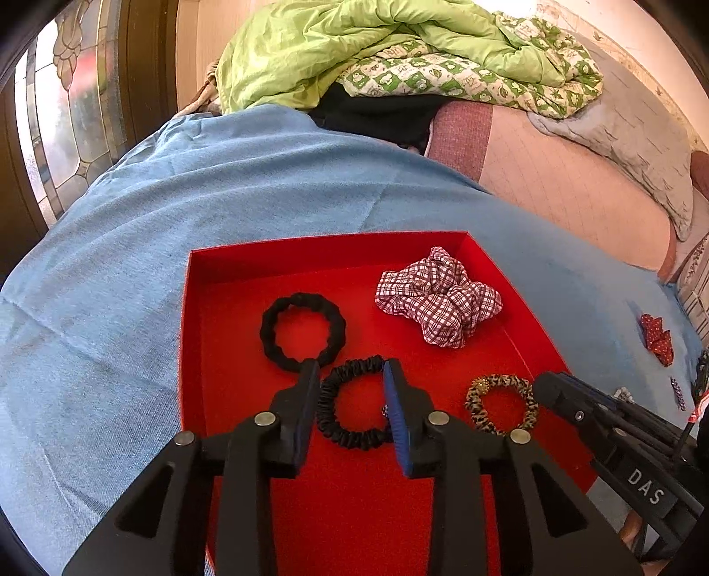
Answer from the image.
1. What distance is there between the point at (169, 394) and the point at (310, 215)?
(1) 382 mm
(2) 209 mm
(2)
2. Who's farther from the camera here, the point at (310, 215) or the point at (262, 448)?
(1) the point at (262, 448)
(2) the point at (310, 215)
(2)
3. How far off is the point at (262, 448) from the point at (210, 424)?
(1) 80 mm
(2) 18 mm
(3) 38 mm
(1)
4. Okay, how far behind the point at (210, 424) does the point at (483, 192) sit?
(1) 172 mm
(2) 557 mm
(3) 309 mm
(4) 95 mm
(3)
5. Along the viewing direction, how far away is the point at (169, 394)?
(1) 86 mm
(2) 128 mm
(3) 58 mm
(2)
